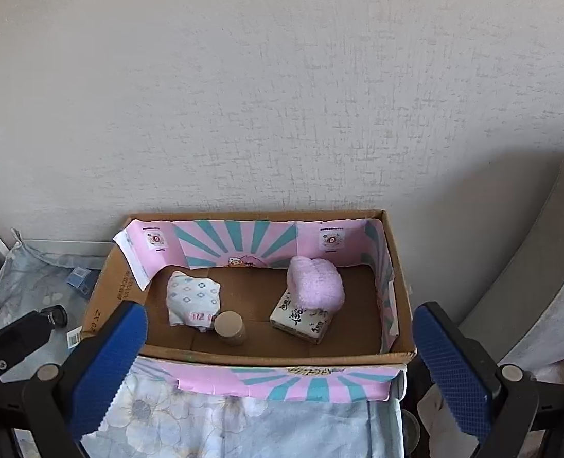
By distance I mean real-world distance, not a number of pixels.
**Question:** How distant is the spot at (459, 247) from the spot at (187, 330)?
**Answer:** Somewhere around 38.0 centimeters.

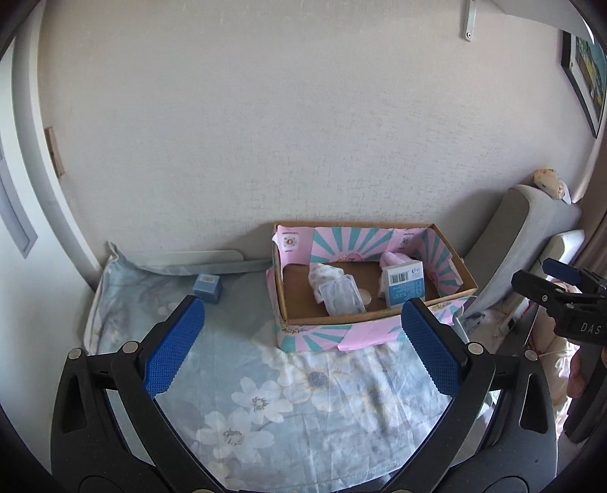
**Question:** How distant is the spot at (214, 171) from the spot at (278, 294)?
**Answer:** Somewhere around 19.1 centimeters.

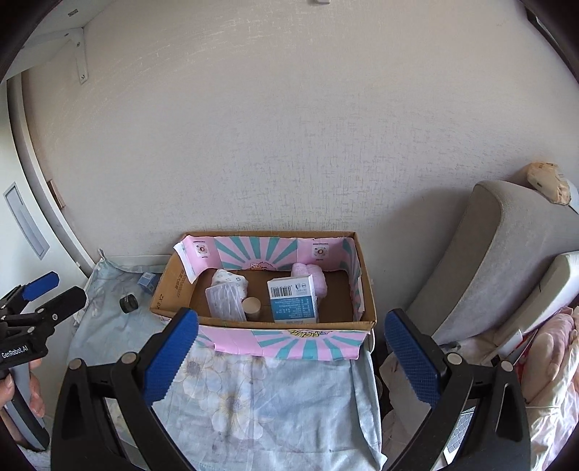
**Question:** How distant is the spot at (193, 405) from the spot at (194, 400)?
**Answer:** Somewhere around 1.2 centimeters.

